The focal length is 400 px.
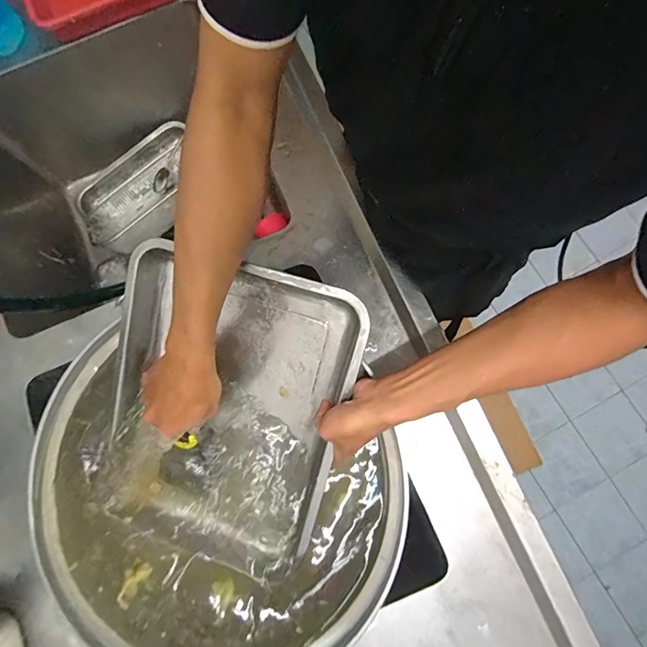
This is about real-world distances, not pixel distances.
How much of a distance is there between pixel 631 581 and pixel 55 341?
1.702 m

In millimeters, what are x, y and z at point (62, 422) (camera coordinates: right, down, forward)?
(-345, 130, 535)

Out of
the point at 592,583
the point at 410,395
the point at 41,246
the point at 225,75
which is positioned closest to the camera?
the point at 225,75

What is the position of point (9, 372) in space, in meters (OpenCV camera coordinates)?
(-0.457, 0.071, 0.589)

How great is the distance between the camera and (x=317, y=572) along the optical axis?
19.71 inches

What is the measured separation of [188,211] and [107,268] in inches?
21.63

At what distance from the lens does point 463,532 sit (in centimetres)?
51.2

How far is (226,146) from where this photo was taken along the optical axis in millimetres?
340

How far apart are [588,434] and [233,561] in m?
1.314

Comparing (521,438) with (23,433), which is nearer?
(23,433)

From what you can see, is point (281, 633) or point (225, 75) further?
point (281, 633)

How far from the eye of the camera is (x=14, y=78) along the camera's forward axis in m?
0.709

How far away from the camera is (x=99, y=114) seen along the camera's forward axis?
82.8 cm

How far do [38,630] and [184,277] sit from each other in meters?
0.517

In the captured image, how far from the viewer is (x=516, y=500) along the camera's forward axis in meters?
0.496

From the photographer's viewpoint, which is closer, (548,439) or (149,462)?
(149,462)

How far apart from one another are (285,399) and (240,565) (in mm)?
207

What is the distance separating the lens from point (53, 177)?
90.8cm

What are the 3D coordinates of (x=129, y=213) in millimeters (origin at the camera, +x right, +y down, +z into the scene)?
(-435, -247, 910)

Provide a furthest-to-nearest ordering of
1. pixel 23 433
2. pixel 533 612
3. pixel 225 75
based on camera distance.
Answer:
pixel 23 433, pixel 533 612, pixel 225 75

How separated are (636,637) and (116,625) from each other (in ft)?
4.899

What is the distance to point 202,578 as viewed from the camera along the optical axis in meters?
0.539

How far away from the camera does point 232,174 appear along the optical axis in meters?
0.351
